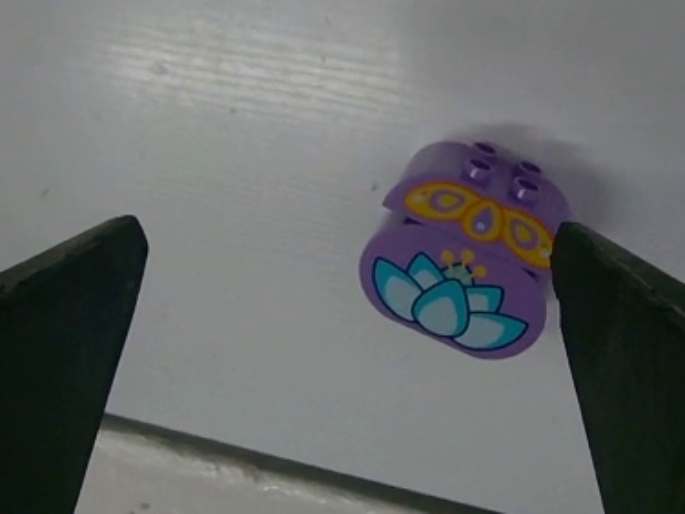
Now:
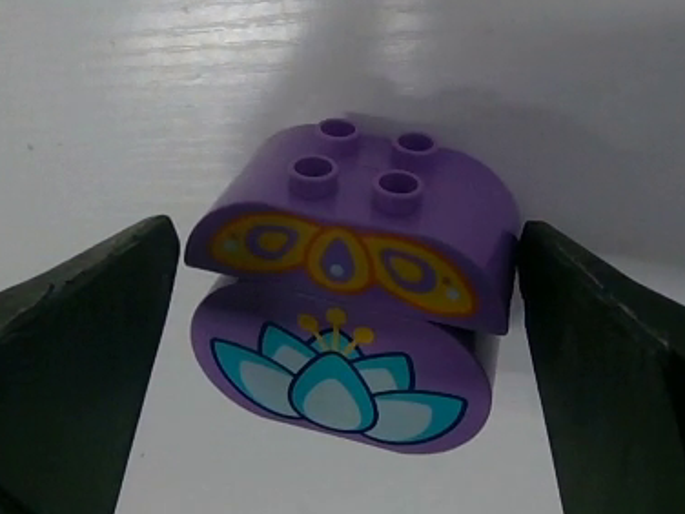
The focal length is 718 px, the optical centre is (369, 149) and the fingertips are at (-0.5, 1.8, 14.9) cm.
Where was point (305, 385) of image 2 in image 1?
[427, 299]
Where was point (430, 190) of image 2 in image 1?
[543, 194]
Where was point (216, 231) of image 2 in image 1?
[413, 188]
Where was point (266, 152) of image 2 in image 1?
[433, 152]
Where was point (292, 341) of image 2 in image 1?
[431, 267]
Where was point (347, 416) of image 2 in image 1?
[446, 324]
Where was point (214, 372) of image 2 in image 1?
[367, 281]
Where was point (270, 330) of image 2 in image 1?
[420, 258]
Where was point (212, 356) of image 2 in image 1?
[371, 269]
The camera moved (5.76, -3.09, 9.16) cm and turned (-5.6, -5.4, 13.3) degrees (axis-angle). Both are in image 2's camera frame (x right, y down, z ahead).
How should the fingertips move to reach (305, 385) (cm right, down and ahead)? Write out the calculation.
Match in image 1: (427, 299)
Lens distortion: small
Without the rotation = (427, 299) rotated by (5.6, 5.4, -13.3) degrees = (519, 204)
Shift in x = 519 - 305 = 214 px
Pixels from centre = 519 - 369 = 150 px
Depth = (focal length * move right - pixels from centre * move ahead) / shift = (718 * 5.76 - 150 * 9.16) / 214 = (4135.68 - 1374) / 214 = 2761.68 / 214 = 12.9 cm
Right of the camera = (x - centre x) * depth / focal length = (305 - 369) * 12.9 / 718 = -1.1 cm
Down from the camera = (y - centre y) * depth / focal length = (385 - 149) * 12.9 / 718 = 4.2 cm
Offset = (right, down, depth) - fingertips = (-1.1, 4.2, 12.9) - (-0.5, 1.8, 14.9) = (-0.6, 2.4, -2.0) cm
Between the fingers? maybe
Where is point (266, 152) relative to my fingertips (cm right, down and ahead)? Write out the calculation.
Match in image 1: (433, 152)
Lens distortion: small
Without the rotation = (433, 152) rotated by (5.6, 5.4, -13.3) degrees = (493, 59)
Shift in x = 493 - 266 = 227 px
Pixels from centre = 493 - 369 = 124 px
Depth = (focal length * move right - pixels from centre * move ahead) / shift = (718 * 5.76 - 124 * 9.16) / 227 = (4135.68 - 1135.84) / 227 = 2999.84 / 227 = 13.2 cm
Right of the camera = (x - centre x) * depth / focal length = (266 - 369) * 13.2 / 718 = -1.9 cm
Down from the camera = (y - centre y) * depth / focal length = (152 - 149) * 13.2 / 718 = 0.1 cm
Offset = (right, down, depth) - fingertips = (-1.9, 0.1, 13.2) - (-0.5, 1.8, 14.9) = (-1.4, -1.7, -1.7) cm
Between the fingers? no
